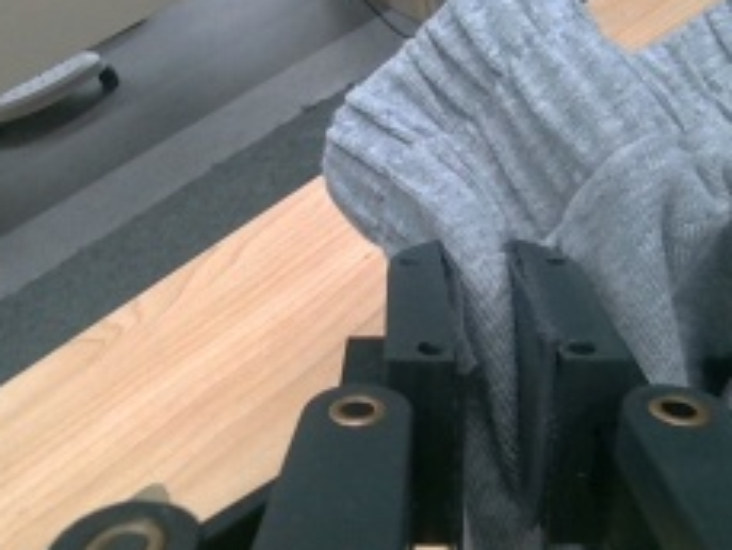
**Question:** Okay, the spot at pixel (199, 75) versus the spot at pixel (119, 468): which one's closer to the camera?
1: the spot at pixel (119, 468) 2: the spot at pixel (199, 75)
**Answer:** 1

**Question:** Camera distance of the spot at pixel (663, 30)?
1: 0.33m 2: 0.46m
**Answer:** 2

**Question:** I want to know how far the spot at pixel (119, 468) is from the spot at pixel (199, 75).
1: 5.90m 2: 11.27m 3: 1.62m 4: 3.09m
**Answer:** 3

**Question:** In terms of distance to the camera, which is greater: the spot at pixel (273, 17) or the spot at pixel (247, 199)?
1: the spot at pixel (273, 17) 2: the spot at pixel (247, 199)
**Answer:** 1

**Question:** Let me know the depth of the spot at pixel (59, 36).
1: 0.29m 2: 1.31m 3: 0.62m
**Answer:** 2

**Question:** How far does the camera sit from the spot at pixel (78, 71)?
1: 3.53m 2: 1.79m
**Answer:** 2

**Question:** Q: distance between the spot at pixel (663, 30) and the spot at pixel (273, 17)?
1: 1.62m 2: 0.41m 3: 3.22m 4: 0.81m
**Answer:** 1

**Question:** Find the real distance, not the image one, between the spot at pixel (59, 36) and the spot at pixel (247, 199).
1: 0.64m 2: 0.45m
**Answer:** 2

